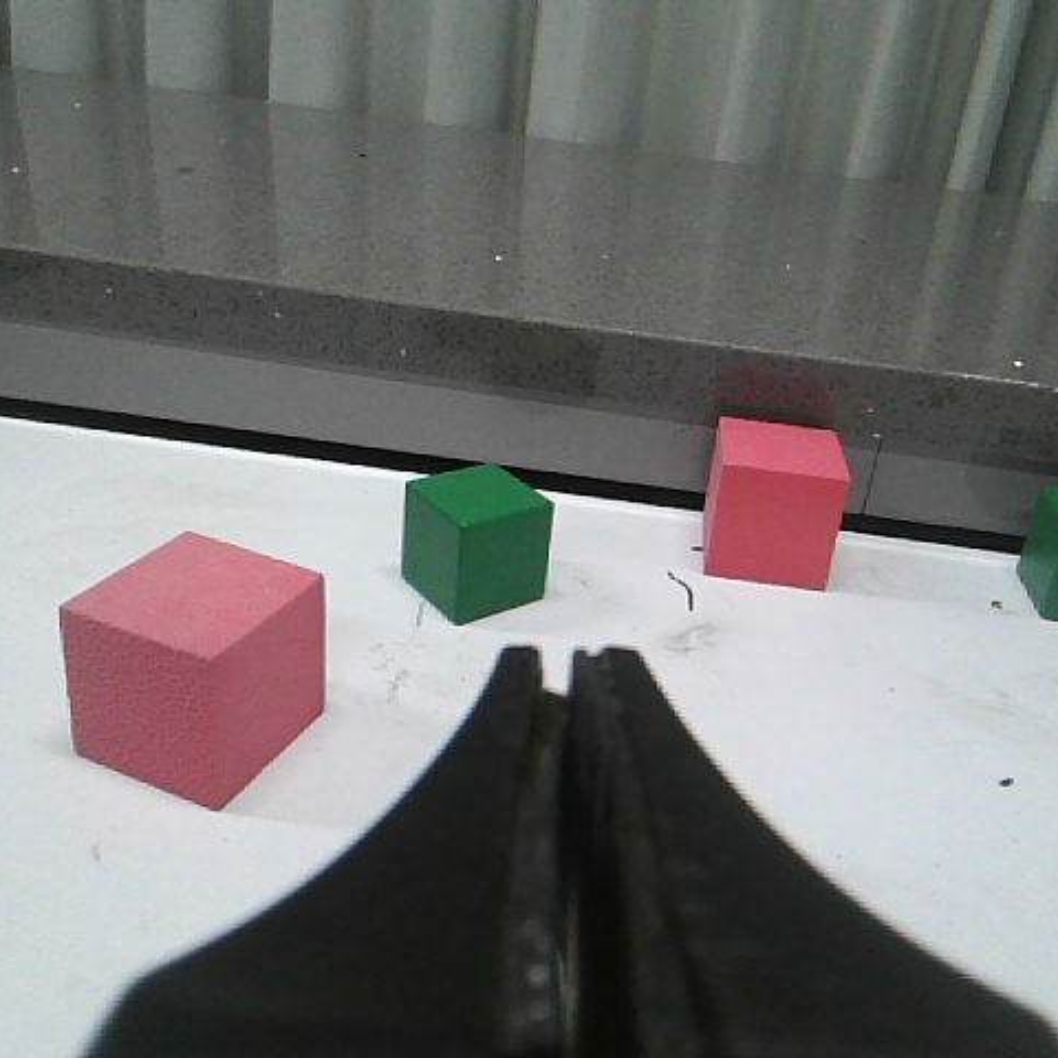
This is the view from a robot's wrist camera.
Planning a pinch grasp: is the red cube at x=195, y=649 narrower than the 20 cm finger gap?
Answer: yes
